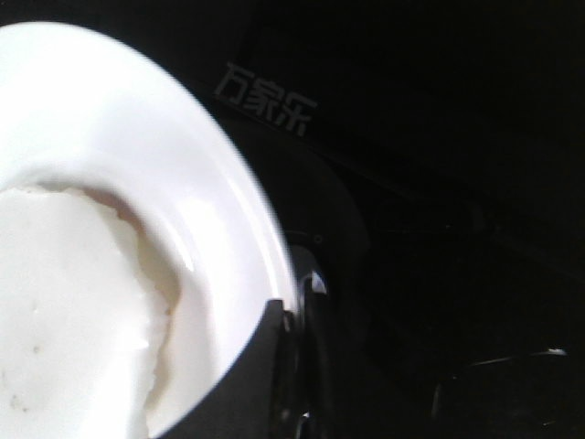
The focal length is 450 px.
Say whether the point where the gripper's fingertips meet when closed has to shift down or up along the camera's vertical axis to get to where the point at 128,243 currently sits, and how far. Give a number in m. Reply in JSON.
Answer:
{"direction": "up", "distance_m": 0.021}

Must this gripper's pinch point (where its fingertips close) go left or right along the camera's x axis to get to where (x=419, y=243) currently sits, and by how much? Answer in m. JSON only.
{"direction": "right", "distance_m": 0.045}

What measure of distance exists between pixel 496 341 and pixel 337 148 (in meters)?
0.091

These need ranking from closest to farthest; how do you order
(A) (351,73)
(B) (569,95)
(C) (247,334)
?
(C) (247,334) < (B) (569,95) < (A) (351,73)

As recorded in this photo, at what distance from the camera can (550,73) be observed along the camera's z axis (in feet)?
0.516

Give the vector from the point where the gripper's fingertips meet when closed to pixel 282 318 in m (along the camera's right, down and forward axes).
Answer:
(-0.004, -0.008, -0.018)

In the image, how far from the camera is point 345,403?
69 millimetres

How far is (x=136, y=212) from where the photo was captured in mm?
150

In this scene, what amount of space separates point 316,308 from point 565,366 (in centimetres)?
10.3

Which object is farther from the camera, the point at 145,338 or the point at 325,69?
the point at 325,69

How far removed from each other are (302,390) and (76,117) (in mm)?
109

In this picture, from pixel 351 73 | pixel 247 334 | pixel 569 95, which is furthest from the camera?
pixel 351 73

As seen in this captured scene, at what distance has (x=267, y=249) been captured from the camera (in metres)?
0.121

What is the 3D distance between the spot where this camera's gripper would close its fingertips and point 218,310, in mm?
36

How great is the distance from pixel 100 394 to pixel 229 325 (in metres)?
0.048

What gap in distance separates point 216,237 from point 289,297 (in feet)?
0.111

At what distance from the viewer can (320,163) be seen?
176 mm

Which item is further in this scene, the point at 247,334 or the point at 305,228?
the point at 305,228

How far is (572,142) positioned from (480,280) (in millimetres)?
56

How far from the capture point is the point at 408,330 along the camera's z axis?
0.549 ft

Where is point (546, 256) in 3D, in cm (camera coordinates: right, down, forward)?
(8.8, 1.6, 15.5)

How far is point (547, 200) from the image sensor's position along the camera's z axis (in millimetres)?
156

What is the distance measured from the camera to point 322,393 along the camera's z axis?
0.240 feet

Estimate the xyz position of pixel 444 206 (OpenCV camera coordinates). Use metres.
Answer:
(0.057, -0.001, 0.166)

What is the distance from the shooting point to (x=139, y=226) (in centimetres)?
15.0

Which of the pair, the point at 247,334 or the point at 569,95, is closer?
the point at 247,334

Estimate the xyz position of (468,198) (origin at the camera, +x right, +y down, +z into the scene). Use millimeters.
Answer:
(65, -4, 164)
